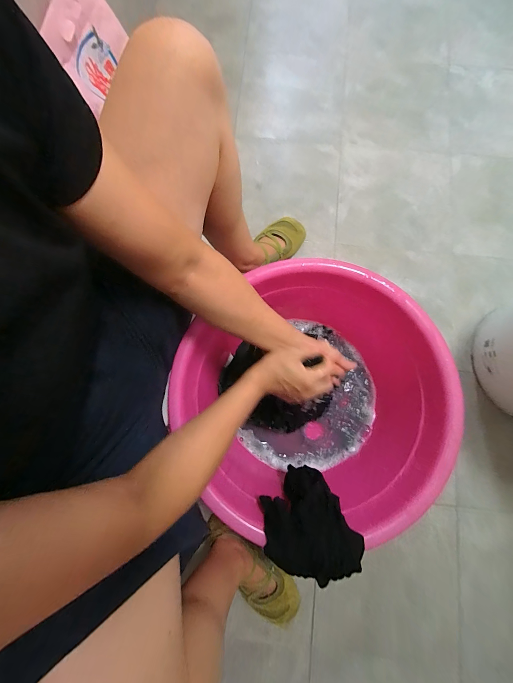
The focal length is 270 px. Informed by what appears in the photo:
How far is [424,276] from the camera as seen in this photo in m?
0.682

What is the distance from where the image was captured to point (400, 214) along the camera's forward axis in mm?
717

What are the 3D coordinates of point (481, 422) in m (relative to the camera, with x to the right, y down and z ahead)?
(0.521, 0.188, 0.629)

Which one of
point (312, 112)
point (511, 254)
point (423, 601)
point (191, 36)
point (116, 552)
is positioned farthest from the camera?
point (312, 112)

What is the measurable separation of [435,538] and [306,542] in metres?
0.394

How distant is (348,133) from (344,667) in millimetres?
1258

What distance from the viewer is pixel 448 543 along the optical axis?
1.941ft

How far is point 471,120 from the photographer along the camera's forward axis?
2.508ft

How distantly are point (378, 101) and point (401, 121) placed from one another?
96 millimetres

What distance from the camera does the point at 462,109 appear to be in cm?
77.3

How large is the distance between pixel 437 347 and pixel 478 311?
0.348 m

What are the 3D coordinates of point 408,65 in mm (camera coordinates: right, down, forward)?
(450, -820, 807)

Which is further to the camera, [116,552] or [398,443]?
[398,443]

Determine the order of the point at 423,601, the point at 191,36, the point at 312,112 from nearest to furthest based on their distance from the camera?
the point at 191,36, the point at 423,601, the point at 312,112

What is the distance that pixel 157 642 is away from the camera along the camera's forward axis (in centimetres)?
28.4

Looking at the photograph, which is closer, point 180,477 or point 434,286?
point 180,477

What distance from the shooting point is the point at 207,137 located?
0.320 m

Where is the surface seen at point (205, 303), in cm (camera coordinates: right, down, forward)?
(-6.7, -5.0, 35.7)

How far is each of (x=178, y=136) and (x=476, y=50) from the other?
3.609 feet

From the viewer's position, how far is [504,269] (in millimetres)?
689

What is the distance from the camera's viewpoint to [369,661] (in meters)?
0.551

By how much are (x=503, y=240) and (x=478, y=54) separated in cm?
59.2
